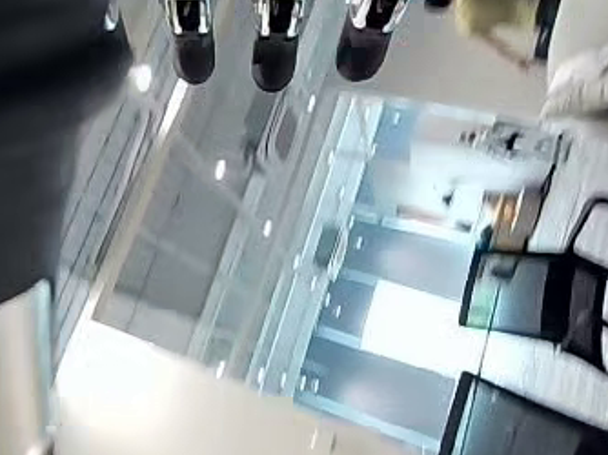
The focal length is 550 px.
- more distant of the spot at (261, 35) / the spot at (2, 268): the spot at (261, 35)
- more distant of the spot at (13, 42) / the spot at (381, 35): the spot at (381, 35)
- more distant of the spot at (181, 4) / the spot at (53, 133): the spot at (181, 4)
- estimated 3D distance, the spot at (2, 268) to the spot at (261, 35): 140 millimetres
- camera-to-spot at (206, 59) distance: 178 millimetres
